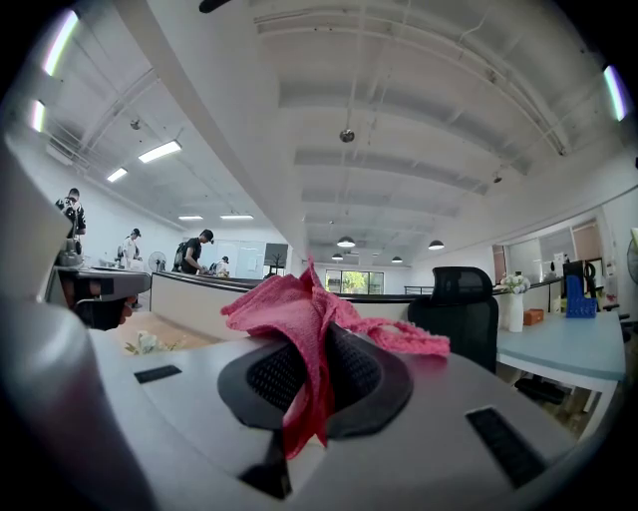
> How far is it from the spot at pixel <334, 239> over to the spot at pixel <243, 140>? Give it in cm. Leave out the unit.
558.5
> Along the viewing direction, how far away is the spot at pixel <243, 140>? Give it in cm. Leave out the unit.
124.4
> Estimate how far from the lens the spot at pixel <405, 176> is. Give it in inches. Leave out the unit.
123.0
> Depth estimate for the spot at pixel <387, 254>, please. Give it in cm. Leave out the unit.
644.5
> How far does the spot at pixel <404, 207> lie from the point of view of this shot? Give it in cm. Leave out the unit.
433.9
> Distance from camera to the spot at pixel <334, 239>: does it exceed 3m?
yes
